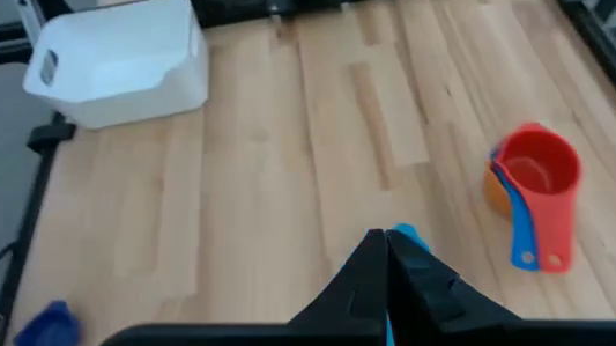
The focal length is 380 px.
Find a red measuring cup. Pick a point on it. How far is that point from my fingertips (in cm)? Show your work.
Where the fingertips would meet: at (387, 243), depth ~ 10.9 cm
Red measuring cup: at (537, 161), depth ~ 39.5 cm
Ahead = object depth - fingertip depth = 39.5 - 10.9 = 28.6 cm
Right of the fingertips ~ 18.7 cm
Down from the fingertips ~ -3.8 cm
Distance = sqrt(ahead**2 + right**2 + down**2) = sqrt(28.6**2 + 18.7**2 + (-3.8)**2) = 34.4 cm
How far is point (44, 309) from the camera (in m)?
0.386
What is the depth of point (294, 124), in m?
0.478
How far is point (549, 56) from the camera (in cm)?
50.3
